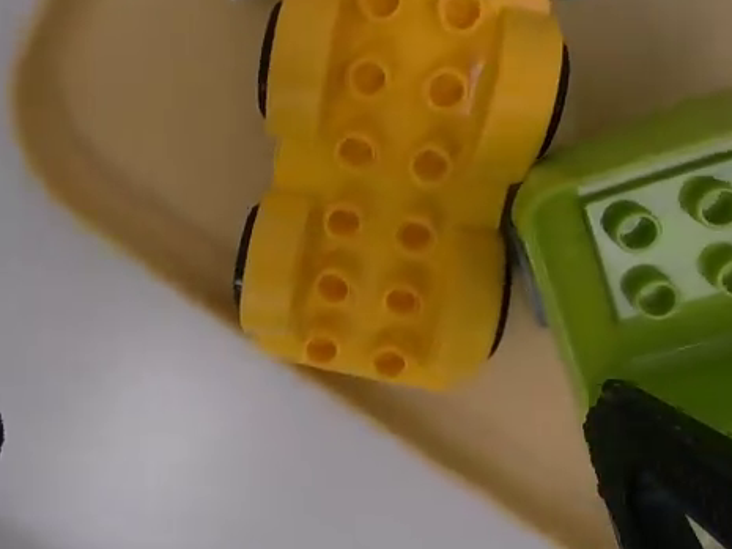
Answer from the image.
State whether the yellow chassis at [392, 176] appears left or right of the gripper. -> Right.
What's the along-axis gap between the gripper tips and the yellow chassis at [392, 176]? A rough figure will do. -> Around 0.05 m.
